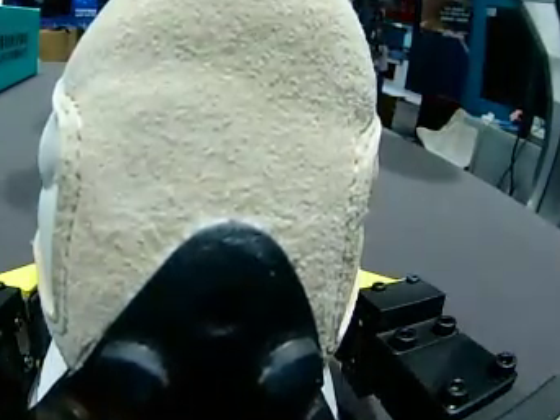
measured depth of the spot at pixel (x=456, y=280) (cm):
18.8
distance the spot at pixel (x=444, y=185) to the spot at pixel (x=456, y=280) (cm):
16.8
distance to the spot at pixel (x=15, y=152) minus distance to the spot at pixel (x=105, y=77) (cm):
17.2
closer to viewer the spot at pixel (x=444, y=185) vs the spot at pixel (x=260, y=44):
spot at pixel (x=260, y=44)
farther object (the spot at pixel (x=480, y=227) | the spot at pixel (x=137, y=267)):
spot at pixel (x=480, y=227)
